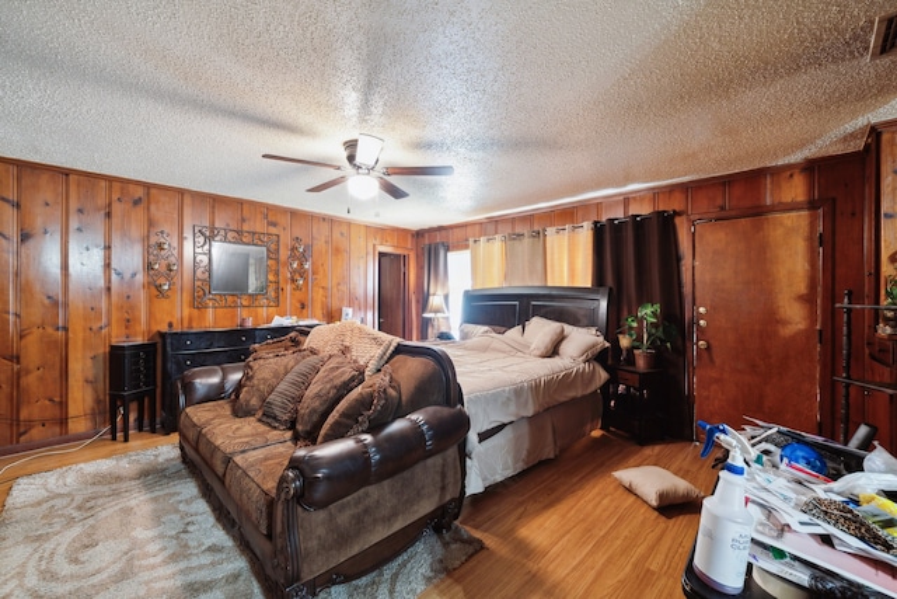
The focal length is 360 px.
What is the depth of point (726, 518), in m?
0.72
